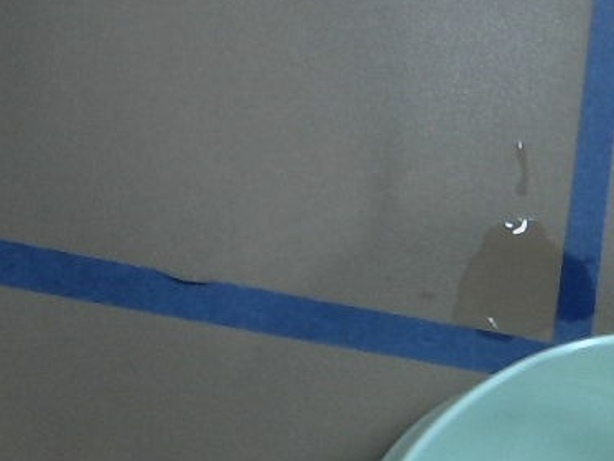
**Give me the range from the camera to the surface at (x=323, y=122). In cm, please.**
Maybe 18.5 cm.

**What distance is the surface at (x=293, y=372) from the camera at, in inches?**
It's roughly 6.9 in from the lens.

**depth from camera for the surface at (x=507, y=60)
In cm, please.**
19.4 cm or so.

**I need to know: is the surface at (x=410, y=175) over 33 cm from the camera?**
no

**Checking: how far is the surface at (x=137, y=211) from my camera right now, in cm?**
It's about 17.5 cm away.

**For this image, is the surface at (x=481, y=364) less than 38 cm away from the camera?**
yes

